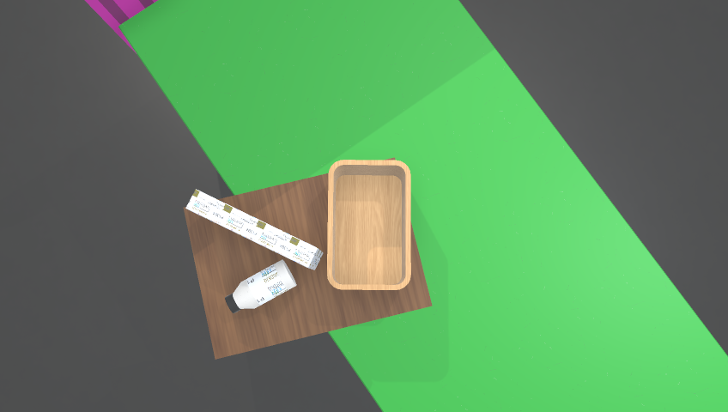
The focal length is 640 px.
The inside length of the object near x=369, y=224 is 18cm.
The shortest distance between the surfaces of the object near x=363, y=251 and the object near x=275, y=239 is 1cm.
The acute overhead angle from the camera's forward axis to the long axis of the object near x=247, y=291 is 58 deg.
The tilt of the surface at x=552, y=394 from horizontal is 0 deg.
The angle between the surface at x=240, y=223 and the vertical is 90 deg.
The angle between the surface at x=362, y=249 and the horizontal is 0 deg.
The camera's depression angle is 83 deg.
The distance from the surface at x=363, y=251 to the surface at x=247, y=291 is 20cm.
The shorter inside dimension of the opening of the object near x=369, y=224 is 11cm.
